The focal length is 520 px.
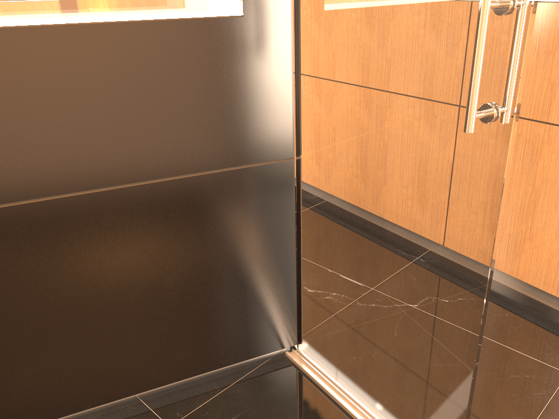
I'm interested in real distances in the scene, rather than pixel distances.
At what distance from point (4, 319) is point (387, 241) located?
130 centimetres

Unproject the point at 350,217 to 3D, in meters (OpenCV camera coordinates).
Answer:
(0.25, 0.03, 1.78)

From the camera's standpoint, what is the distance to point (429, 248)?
151cm

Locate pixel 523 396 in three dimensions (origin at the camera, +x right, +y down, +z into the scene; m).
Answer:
(0.98, 0.75, 2.08)

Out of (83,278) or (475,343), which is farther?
(83,278)

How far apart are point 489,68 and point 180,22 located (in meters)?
0.95

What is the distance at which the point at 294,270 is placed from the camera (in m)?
2.18

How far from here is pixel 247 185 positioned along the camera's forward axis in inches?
76.5

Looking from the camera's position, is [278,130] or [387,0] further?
[278,130]

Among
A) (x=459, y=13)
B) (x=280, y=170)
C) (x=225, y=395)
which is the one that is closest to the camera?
(x=459, y=13)

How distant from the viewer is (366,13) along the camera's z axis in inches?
58.6

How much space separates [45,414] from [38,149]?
1.01 m

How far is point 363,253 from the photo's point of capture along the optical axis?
1.77m

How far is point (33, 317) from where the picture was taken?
179 cm

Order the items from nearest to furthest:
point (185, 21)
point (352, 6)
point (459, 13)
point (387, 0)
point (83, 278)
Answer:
point (459, 13), point (387, 0), point (352, 6), point (185, 21), point (83, 278)

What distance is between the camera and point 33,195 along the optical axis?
1.65m

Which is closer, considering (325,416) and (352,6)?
(352,6)

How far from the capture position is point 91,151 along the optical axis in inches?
65.7

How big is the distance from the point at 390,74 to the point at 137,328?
4.24 ft

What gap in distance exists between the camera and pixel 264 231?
2046 mm

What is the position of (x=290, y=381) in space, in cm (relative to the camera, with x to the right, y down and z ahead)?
(4, 73, 220)

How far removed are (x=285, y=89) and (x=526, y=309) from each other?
1.73 meters

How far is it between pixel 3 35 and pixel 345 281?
52.5 inches
